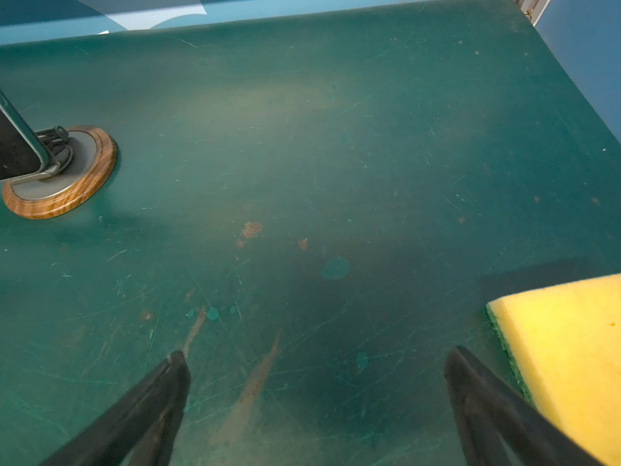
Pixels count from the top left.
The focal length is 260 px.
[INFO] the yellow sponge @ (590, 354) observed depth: 132 millimetres
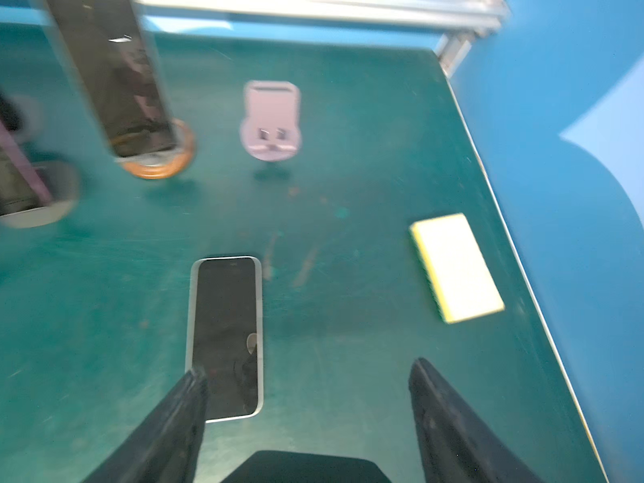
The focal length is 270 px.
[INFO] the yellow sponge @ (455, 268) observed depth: 342 millimetres
